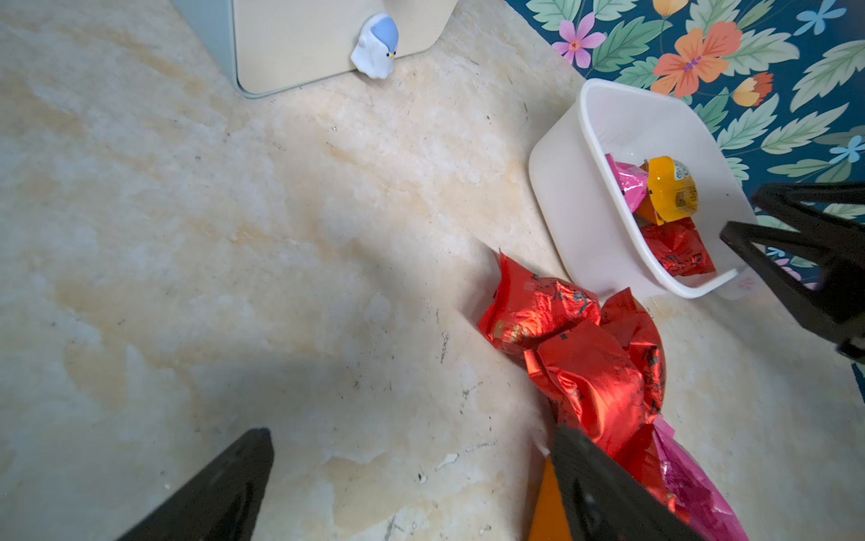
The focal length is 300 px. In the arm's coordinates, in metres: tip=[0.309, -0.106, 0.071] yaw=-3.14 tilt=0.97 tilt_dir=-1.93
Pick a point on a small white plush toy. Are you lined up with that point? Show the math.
Small white plush toy: pixel (374, 53)
Where the gripper would land, going straight down: (363, 431)
Gap right in the picture: about -0.019 m (as if seen from straight overhead; perspective puts the point's pixel right of the landing spot)
Gap up in the picture: about 0.197 m
Picture right, in the arm's axes = (cos(yaw), sin(yaw)) = (cos(-3.14), sin(-3.14)) = (-1.000, -0.002)
Picture up, in the arm's axes = (-sin(yaw), cos(yaw)) = (0.002, -1.000)
Move = gap right * picture right + gap up * picture up = -0.019 * (-1.000, -0.002) + 0.197 * (0.002, -1.000) = (0.019, -0.197) m
New position = tip + move = (0.309, -0.106) + (0.019, -0.197) = (0.328, -0.303) m
Length of the move = sqrt(0.019^2 + (-0.197)^2) = 0.198 m
Lined up (within 0.02 m)? 0.198 >= 0.02, so no
